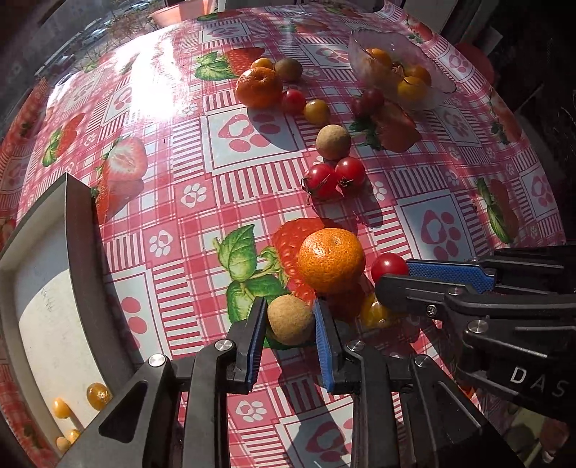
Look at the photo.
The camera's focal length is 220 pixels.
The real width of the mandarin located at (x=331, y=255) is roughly 3.6 cm.
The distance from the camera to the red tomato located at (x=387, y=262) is 12.2 cm.
